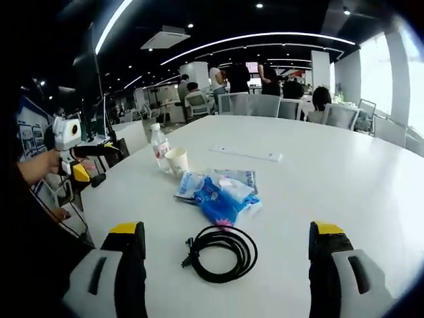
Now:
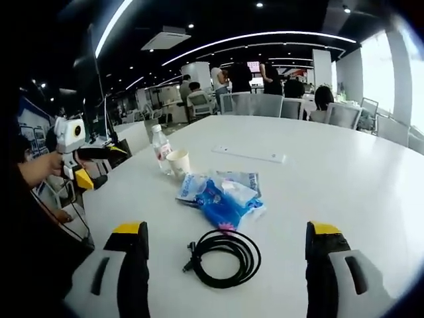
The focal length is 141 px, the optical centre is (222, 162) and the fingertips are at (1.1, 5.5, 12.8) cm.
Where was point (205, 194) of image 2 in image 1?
[202, 191]
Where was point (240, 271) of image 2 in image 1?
[238, 266]
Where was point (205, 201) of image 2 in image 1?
[203, 198]
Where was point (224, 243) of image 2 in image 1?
[221, 239]
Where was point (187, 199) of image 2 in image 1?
[185, 197]
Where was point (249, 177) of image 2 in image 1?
[246, 175]
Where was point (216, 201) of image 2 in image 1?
[213, 198]
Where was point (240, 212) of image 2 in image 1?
[237, 208]
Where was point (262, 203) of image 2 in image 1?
[258, 200]
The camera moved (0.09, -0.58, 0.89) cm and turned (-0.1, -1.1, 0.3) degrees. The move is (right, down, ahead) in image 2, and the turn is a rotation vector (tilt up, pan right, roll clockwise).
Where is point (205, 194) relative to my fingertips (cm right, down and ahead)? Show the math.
Match in image 1: (202, 191)
Lens distortion: small
Without the rotation = (202, 191) rotated by (0.1, 1.1, -0.3) degrees = (205, 191)
Disparity in y = 191 − 194 = -3 px, too small to triangulate
Estimated depth ≈ 33.1 cm
Right of the camera ≈ -4.2 cm
Down from the camera ≈ 7.8 cm
From the fingertips = (right, down, depth) − fingertips = (-4.2, 7.8, 33.1) − (1.1, 5.5, 12.8) = (-5.3, 2.3, 20.3) cm
Between the fingers? no
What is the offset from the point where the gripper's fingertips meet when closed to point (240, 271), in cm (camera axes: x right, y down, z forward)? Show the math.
Match in image 1: (238, 266)
Lens distortion: too large to triangulate
Estimated depth ≈ 18.3 cm
Right of the camera ≈ 3.1 cm
Down from the camera ≈ 18.7 cm
From the fingertips = (right, down, depth) − fingertips = (3.1, 18.7, 18.3) − (1.1, 5.5, 12.8) = (2.0, 13.2, 5.5) cm
Between the fingers? no
